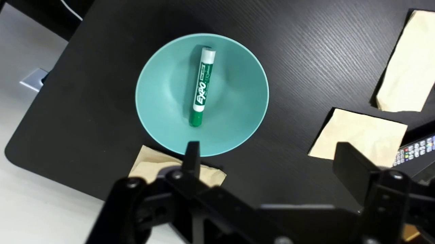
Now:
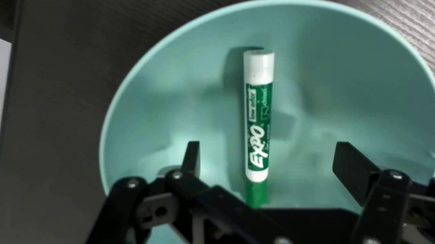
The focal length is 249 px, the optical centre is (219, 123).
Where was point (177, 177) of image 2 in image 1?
on the gripper
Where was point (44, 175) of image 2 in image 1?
[78, 90]
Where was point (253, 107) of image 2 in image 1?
[202, 73]
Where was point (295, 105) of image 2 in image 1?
[222, 77]
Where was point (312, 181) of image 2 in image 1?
[224, 116]
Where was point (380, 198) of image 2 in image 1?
on the gripper
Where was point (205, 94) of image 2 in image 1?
[180, 62]
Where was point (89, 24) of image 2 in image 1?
[131, 17]
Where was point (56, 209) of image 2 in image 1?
[78, 113]
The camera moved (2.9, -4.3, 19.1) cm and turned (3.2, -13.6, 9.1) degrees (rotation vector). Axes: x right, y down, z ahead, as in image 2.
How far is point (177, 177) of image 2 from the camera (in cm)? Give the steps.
In image 1: it moves with the camera, so can't triangulate
Estimated depth ≈ 11.3 cm
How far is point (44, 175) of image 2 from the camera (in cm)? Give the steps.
In image 1: (78, 90)
Lens distortion: small
With the camera's turn undone = (78, 90) rotated by (-3.2, 13.6, -9.1) degrees = (146, 123)
Disparity in x = 146 − 44 = 102 px
Pixels from centre = 146 − 219 = -73 px
Depth = (focal length × move right − pixels from centre × move ahead) ÷ disparity = (249 × 2.9 − (-73) × 19.1) ÷ 102 = (722.1 − (-1394.3)) ÷ 102 = 2116.4 ÷ 102 = 20.7 cm
